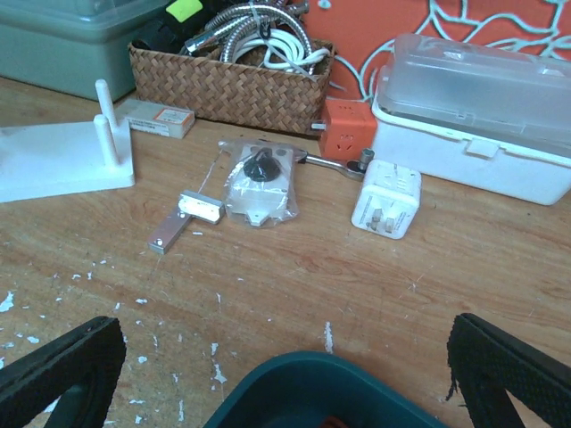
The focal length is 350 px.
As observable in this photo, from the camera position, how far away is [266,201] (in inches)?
13.47

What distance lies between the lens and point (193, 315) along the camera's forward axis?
0.916ft

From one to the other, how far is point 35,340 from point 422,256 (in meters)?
0.34

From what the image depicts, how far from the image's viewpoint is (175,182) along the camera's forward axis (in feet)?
1.29

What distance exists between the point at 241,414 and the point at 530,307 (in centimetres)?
29.2

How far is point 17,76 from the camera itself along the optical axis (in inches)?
19.47

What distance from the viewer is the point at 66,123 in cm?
45.1

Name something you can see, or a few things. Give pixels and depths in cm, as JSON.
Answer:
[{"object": "teal tray", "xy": [312, 392], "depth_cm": 21.0}]

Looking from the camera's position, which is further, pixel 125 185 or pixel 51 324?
pixel 125 185

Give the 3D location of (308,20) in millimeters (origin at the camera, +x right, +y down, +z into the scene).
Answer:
(41, -309, 554)

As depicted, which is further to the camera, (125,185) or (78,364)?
(125,185)

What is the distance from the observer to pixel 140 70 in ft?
1.49

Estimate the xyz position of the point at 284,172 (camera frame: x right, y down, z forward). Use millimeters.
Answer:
(2, -41, 361)

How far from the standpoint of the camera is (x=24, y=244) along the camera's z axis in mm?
308

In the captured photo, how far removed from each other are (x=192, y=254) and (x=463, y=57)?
1.230ft

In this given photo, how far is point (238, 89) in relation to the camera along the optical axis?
0.45m

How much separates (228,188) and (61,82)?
0.33 meters

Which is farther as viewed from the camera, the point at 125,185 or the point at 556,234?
the point at 556,234
